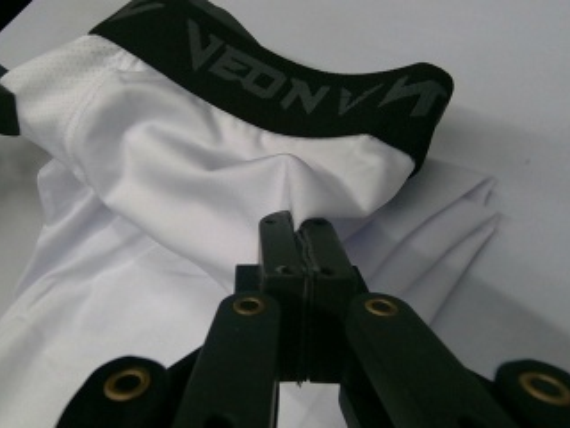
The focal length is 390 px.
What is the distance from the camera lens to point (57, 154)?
16.4cm

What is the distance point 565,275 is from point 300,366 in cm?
9.2

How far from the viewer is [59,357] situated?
18.4 cm

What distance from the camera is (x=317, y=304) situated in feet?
0.257

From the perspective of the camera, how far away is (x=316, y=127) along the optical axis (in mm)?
128

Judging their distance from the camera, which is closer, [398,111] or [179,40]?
[398,111]

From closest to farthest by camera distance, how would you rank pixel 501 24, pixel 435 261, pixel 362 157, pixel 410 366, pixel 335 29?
pixel 410 366 < pixel 362 157 < pixel 435 261 < pixel 501 24 < pixel 335 29

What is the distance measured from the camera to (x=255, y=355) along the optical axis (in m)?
0.058

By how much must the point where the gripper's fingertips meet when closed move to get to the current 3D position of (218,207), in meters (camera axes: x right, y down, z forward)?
(-0.022, -0.011, 0.020)

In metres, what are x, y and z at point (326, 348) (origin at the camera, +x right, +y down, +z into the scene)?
(0.008, 0.027, 0.080)

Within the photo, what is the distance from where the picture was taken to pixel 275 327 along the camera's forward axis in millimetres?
65

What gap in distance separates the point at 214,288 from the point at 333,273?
0.099 meters

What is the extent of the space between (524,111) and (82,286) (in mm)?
218

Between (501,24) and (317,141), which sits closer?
(317,141)

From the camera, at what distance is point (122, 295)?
0.612 feet

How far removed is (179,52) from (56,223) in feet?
0.432

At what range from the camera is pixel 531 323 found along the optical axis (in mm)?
120

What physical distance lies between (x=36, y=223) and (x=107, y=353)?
0.410ft

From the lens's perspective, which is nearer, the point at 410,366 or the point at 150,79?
the point at 410,366

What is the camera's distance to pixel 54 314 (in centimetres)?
19.9

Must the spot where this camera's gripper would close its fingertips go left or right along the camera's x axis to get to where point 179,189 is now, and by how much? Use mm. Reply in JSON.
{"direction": "left", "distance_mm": 39}

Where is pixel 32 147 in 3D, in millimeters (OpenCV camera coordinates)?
(-203, -54, 294)

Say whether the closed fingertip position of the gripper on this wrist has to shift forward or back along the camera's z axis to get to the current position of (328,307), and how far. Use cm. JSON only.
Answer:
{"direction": "back", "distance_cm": 3.5}

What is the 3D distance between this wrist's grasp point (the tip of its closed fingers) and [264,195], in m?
0.017

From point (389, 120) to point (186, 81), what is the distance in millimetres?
80

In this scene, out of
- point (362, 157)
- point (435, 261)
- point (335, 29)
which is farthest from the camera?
point (335, 29)

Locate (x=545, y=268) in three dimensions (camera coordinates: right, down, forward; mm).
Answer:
(80, 17, 126)
